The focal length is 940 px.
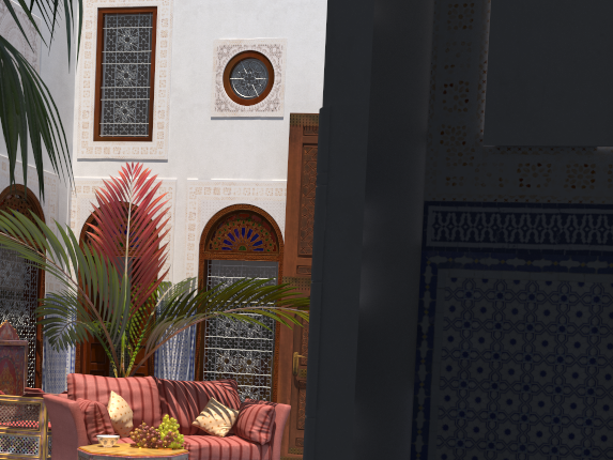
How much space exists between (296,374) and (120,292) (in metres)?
1.39

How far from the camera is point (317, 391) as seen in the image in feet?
5.14

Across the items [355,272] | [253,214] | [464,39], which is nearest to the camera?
[355,272]

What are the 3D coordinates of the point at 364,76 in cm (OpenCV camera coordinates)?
(10, -25, 162)

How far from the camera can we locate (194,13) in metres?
7.25

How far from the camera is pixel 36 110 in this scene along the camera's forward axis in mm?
2919

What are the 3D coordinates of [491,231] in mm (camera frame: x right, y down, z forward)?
(355, 2, 1805)

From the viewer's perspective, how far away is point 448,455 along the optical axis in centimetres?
177

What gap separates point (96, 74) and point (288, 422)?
2962mm

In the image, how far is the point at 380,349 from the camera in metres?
1.85

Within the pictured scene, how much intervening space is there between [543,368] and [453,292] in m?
0.23

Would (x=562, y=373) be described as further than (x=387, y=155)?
No

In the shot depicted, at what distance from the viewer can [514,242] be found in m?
1.79

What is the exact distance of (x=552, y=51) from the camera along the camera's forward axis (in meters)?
1.81

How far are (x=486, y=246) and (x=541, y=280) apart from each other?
126 mm

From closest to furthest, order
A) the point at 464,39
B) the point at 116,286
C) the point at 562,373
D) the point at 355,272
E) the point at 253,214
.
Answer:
the point at 355,272, the point at 562,373, the point at 464,39, the point at 116,286, the point at 253,214

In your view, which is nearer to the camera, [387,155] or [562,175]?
[562,175]

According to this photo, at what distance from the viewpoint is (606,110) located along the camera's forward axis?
177 centimetres

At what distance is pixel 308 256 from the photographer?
6661mm

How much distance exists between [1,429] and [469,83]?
4.97m

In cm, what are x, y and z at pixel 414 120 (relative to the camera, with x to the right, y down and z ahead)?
(21, -21, 189)

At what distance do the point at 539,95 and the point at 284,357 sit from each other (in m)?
4.96

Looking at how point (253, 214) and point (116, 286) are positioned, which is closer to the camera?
point (116, 286)
